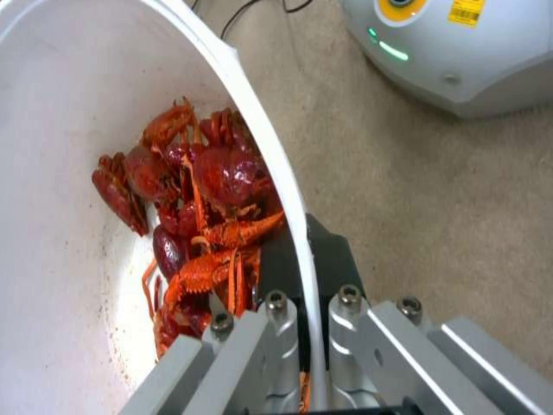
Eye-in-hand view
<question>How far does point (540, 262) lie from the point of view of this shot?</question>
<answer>21.2 in</answer>
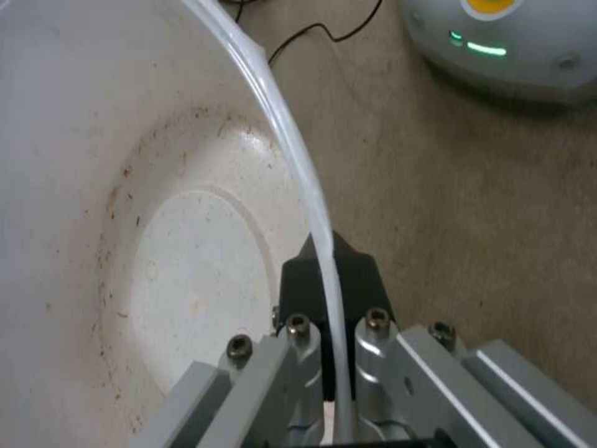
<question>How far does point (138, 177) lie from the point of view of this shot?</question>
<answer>8.1 in</answer>
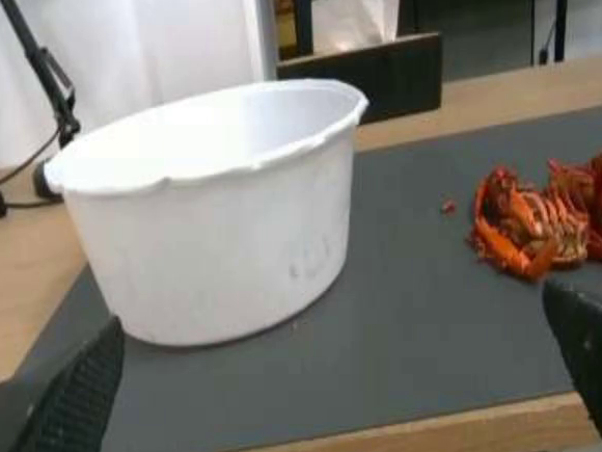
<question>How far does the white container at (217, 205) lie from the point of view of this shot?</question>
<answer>11.6 in</answer>
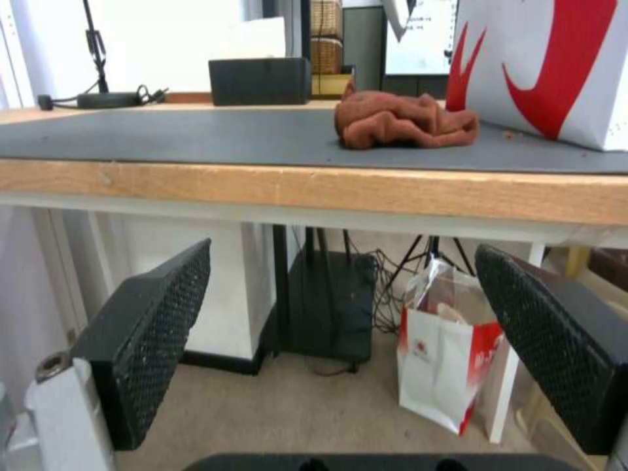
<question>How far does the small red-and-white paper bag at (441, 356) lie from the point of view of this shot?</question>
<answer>37.7 in</answer>
